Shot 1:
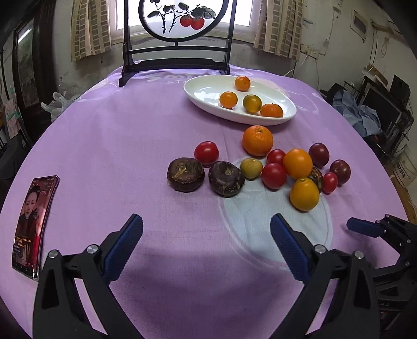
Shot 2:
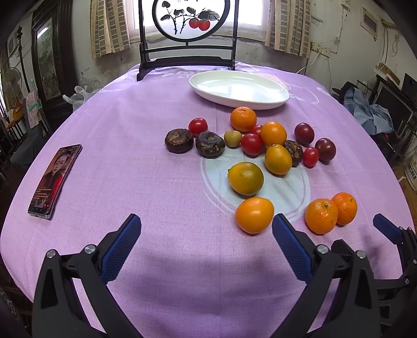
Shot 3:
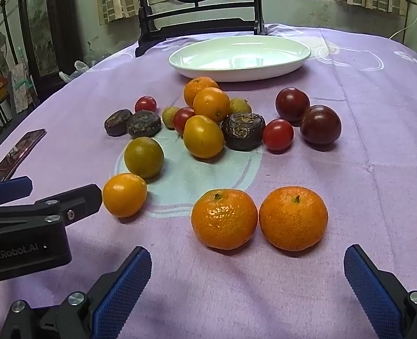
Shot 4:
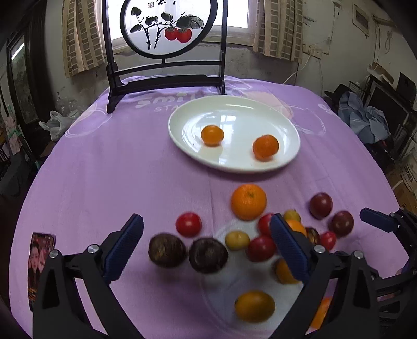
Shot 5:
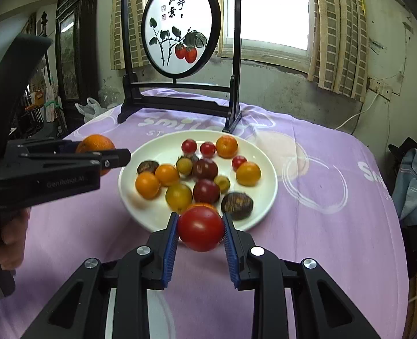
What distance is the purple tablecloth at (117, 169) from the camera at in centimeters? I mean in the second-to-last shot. 25 centimetres
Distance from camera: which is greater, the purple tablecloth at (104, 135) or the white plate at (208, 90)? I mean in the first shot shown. the white plate
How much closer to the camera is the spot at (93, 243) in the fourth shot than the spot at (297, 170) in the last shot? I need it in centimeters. 15 centimetres
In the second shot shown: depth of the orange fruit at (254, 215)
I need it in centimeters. 14 centimetres
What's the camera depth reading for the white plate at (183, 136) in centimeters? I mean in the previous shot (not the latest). 29 centimetres
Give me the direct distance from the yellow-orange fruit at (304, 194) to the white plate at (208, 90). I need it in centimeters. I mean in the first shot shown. 33 centimetres
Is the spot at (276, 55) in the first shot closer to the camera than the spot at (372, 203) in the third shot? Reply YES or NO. NO
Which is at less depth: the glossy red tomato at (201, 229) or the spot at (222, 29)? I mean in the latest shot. the glossy red tomato at (201, 229)
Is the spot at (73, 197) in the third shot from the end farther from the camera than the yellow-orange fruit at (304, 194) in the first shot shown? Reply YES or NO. NO
